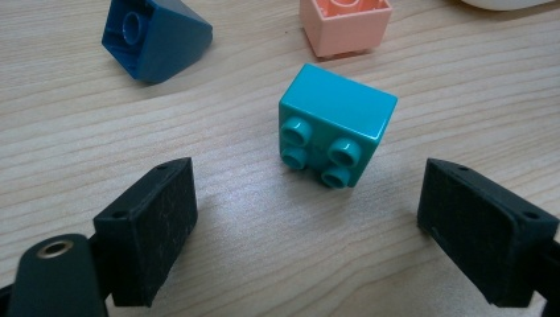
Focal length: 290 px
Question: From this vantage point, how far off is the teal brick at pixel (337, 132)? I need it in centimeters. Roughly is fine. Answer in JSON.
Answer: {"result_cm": 8}

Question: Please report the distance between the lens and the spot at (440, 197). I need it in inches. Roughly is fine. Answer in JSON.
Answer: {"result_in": 3}

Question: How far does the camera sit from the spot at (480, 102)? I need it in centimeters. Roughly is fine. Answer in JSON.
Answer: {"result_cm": 13}

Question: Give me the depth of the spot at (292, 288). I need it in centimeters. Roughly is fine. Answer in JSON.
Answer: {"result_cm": 9}

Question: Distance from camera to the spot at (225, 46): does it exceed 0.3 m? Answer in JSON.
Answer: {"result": false}

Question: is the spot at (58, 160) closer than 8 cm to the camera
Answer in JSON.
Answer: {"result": false}

